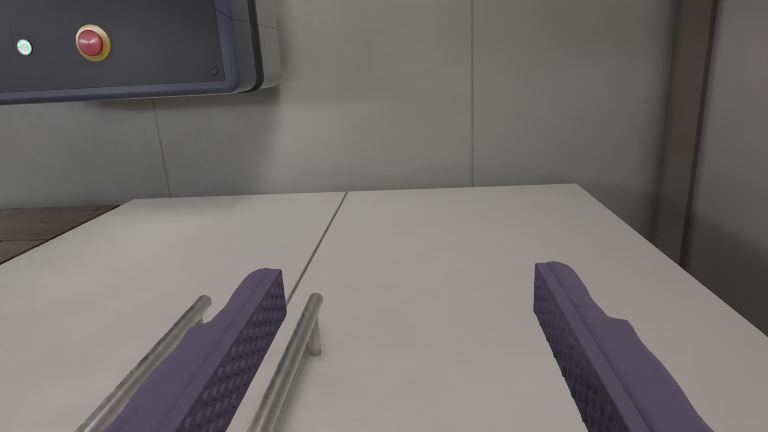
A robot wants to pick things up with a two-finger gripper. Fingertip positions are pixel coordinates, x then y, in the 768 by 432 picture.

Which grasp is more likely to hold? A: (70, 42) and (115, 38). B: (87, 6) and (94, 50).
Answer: A

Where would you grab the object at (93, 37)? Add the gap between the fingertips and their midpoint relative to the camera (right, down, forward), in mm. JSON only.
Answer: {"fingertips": [[90, 20], [96, 64]], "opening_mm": 55, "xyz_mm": [-390, -232, 683]}

